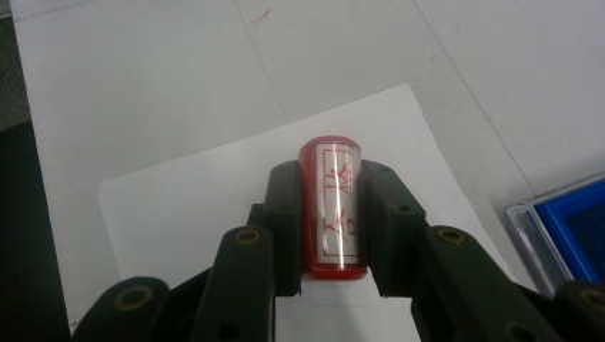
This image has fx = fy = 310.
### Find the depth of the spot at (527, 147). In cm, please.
Around 14.6 centimetres

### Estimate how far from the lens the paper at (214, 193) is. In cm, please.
Around 13.1 centimetres

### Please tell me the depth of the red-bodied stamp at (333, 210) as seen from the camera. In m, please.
Around 0.091 metres

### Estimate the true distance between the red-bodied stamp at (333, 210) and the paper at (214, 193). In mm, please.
Around 61 millimetres

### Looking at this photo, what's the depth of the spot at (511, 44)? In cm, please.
Around 16.3 centimetres

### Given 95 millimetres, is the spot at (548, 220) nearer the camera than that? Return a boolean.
False

